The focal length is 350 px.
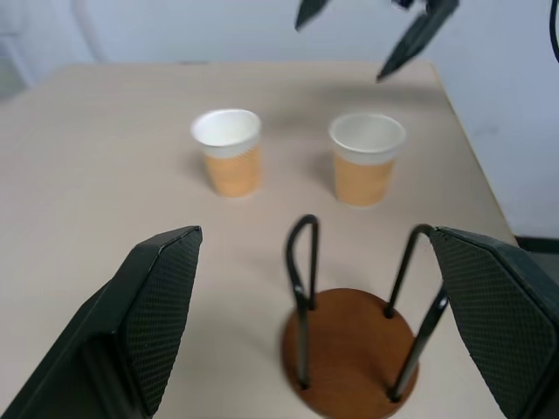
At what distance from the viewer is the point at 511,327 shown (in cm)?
6.7

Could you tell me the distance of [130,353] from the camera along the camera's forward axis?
6.1 centimetres

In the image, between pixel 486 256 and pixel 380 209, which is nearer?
pixel 486 256

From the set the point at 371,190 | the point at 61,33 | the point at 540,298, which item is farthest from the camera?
the point at 61,33

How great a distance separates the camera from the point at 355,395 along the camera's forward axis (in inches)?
9.34

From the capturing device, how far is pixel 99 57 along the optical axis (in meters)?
0.884

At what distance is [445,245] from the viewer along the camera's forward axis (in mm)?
96

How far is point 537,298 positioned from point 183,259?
7.6 centimetres

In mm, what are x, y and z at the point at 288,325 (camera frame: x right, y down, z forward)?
(7, 93, 279)

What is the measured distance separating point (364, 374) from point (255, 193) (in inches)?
8.97

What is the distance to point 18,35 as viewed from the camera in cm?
87.7

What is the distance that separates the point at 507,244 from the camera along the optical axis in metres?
0.078

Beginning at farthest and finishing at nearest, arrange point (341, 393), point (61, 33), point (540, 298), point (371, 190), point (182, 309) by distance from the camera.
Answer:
point (61, 33), point (371, 190), point (341, 393), point (182, 309), point (540, 298)

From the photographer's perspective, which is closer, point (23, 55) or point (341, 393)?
point (341, 393)

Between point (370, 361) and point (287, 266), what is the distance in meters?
0.125

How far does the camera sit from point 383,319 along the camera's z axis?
0.900 feet

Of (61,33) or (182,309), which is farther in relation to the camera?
(61,33)

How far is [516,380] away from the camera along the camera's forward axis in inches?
2.60

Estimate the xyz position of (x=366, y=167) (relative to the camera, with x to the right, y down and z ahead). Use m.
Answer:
(0.084, -0.042, 0.333)

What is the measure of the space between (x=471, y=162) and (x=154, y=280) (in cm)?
44.3

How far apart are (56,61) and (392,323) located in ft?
3.466

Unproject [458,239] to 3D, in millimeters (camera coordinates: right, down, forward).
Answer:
(46, 7, 89)
